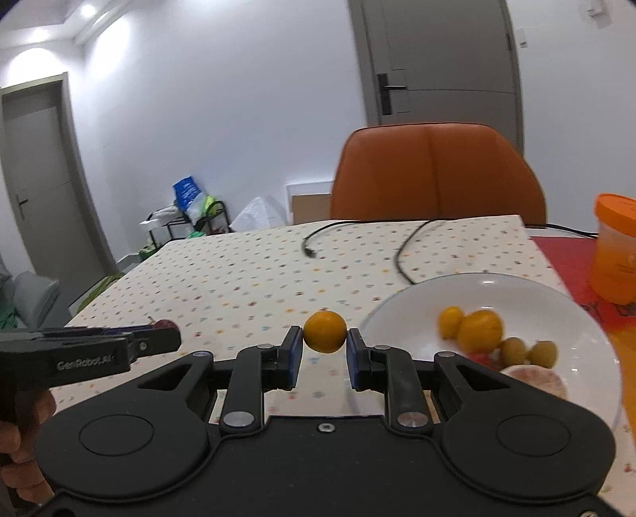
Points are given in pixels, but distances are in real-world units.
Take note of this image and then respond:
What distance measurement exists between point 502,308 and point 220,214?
6.254ft

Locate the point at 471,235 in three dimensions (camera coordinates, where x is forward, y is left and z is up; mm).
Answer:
(398, -211, 41)

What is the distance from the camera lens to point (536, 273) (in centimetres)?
29.1

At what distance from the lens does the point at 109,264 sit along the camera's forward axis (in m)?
2.19

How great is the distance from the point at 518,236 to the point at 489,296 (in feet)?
0.69

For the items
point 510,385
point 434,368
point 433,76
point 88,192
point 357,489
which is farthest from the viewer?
point 88,192

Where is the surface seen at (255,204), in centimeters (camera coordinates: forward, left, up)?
(167.7, 41.4, 34.5)

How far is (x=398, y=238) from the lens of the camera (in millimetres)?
428

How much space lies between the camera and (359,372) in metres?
0.10

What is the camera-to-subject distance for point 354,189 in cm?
53.7

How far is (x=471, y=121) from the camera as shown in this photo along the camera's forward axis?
4.281ft

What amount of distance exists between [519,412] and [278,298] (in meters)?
0.30

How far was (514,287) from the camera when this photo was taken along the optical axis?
0.23 m

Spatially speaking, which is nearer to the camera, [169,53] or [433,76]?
[433,76]

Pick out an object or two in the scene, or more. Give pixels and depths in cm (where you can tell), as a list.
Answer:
- orange-lidded container (614, 247)
- small round orange fruit (325, 331): 13.3 cm
- white plate (517, 286): 23.0 cm

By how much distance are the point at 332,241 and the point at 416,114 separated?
1.27 m

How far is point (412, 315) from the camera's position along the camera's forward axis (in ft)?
0.79
